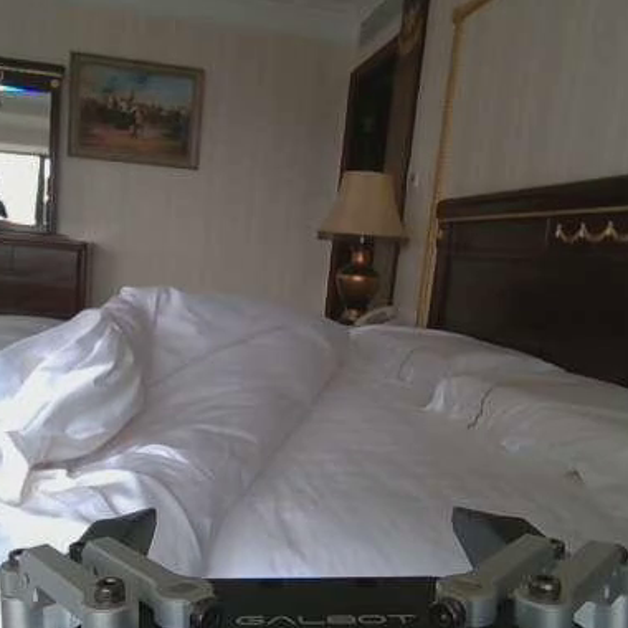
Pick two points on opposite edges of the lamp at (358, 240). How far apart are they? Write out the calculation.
Physical span ≈ 58.0 cm
Edges: (338, 289), (386, 173)
Span in pixels = √((386 − 338)² + (289 − 173)²) = 126 px
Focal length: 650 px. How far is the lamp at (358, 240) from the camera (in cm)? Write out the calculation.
Depth = focal length × physical span / span in pixels = 650 × 58.0 / 126 = 299.2 cm
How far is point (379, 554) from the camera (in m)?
0.82
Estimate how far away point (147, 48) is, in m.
3.97
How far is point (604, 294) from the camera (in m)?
1.74
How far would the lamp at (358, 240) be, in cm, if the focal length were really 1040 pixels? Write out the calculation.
Depth = focal length × physical span / span in pixels = 1040 × 58.0 / 126 = 478.7 cm
